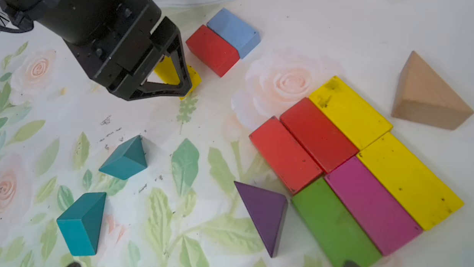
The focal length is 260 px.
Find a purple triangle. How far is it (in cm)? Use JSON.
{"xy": [267, 204], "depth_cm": 18.9}
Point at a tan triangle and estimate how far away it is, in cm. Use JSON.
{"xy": [427, 102], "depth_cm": 18.0}
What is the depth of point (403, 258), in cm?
17.5
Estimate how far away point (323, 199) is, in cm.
19.1
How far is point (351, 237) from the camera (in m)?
0.18
